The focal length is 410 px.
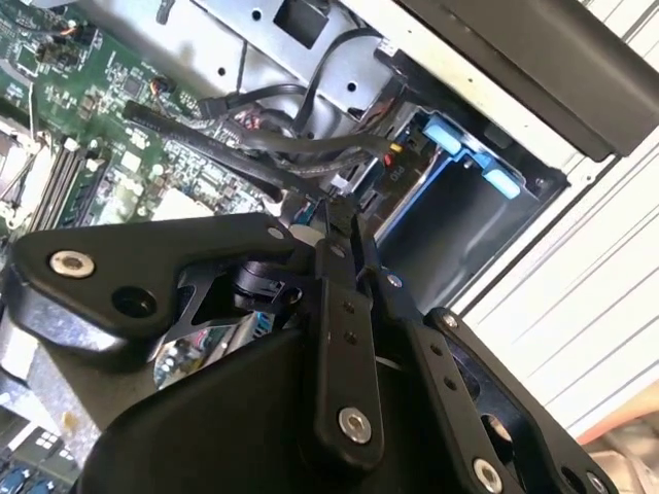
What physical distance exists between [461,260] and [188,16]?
0.258 metres

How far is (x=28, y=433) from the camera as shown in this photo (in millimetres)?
332

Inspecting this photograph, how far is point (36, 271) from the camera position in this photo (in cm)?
6.4

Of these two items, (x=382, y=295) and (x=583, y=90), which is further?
(x=583, y=90)

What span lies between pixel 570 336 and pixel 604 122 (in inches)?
11.22

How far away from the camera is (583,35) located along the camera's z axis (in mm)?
142

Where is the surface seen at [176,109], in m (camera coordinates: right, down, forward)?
(-0.115, -0.104, 0.308)

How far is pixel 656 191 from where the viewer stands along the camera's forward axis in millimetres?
317

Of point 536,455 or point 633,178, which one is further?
point 633,178

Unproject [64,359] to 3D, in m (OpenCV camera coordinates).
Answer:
(-0.042, 0.018, 0.065)

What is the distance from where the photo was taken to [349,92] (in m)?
0.220

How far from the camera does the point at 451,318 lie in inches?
4.58

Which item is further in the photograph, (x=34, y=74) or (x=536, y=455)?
(x=34, y=74)

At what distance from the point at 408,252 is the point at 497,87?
5.38 inches

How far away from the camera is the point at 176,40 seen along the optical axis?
30.1 centimetres

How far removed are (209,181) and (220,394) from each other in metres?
0.282

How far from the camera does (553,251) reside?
1.122ft
